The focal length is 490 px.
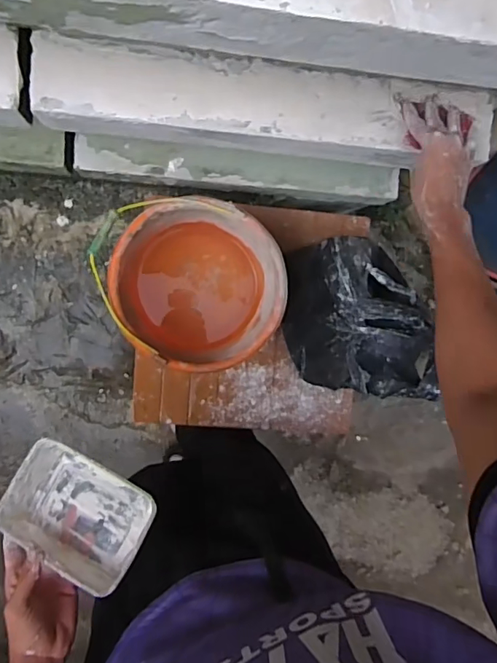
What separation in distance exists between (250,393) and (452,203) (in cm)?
55.6

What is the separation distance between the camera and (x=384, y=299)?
2.508 ft

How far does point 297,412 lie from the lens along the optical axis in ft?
3.305

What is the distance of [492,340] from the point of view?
1.513ft

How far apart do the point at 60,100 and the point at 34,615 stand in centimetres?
57.7

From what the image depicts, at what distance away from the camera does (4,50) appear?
58.0 cm

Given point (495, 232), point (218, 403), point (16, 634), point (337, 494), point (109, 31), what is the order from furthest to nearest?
point (337, 494) → point (495, 232) → point (218, 403) → point (16, 634) → point (109, 31)

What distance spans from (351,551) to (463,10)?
1.448 metres

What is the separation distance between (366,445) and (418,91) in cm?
109.9

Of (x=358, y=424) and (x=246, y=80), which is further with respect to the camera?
(x=358, y=424)

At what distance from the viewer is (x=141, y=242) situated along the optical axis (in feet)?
2.621

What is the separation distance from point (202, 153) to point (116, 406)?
2.587 ft

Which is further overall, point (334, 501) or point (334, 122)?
point (334, 501)

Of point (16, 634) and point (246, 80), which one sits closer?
point (16, 634)

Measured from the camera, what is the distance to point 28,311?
1331mm

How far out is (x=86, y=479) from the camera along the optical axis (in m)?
0.586

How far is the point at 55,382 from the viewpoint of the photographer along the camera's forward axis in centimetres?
136.0

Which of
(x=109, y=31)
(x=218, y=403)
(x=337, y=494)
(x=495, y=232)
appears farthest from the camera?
(x=337, y=494)

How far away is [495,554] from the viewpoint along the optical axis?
1.084ft

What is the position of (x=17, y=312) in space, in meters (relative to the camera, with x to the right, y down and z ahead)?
(-0.621, -0.052, 1.327)

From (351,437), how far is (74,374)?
0.839 meters

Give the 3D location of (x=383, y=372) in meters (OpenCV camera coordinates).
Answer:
(0.239, 0.073, 0.871)

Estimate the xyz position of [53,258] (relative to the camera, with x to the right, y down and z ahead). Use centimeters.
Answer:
(-52.7, -19.8, 133.3)
